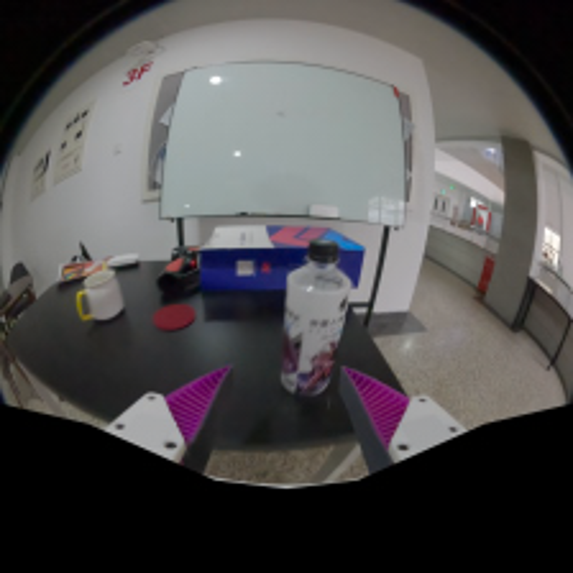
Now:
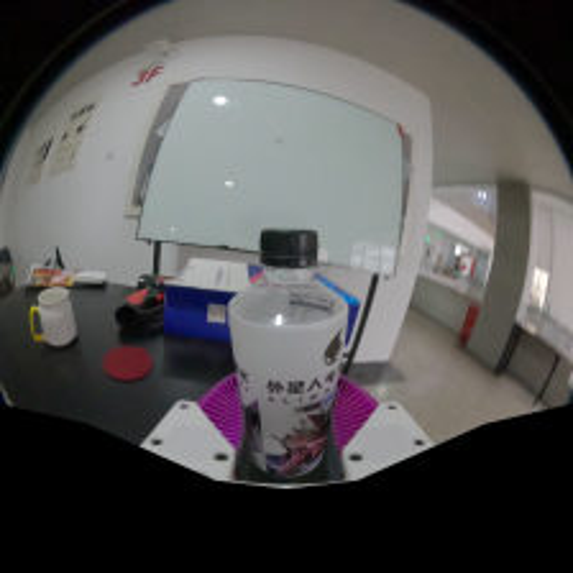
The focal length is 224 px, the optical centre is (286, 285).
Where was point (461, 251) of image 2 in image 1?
[477, 205]
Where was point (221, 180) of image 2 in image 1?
[228, 153]
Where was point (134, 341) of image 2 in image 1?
[177, 300]
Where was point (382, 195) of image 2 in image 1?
[384, 153]
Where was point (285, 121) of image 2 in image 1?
[283, 94]
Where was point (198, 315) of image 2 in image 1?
[228, 272]
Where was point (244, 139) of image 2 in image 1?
[247, 115]
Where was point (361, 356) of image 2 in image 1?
[381, 307]
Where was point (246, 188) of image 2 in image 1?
[256, 158]
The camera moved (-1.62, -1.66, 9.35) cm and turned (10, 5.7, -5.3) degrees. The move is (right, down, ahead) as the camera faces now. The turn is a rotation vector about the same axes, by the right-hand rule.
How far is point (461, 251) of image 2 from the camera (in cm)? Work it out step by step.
Match in image 1: (477, 205)
Lens distortion: too large to triangulate
Depth by eye: about 349.9 cm
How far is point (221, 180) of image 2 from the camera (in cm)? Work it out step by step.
Match in image 1: (228, 153)
Lens distortion: too large to triangulate
Depth by eye: about 82.4 cm
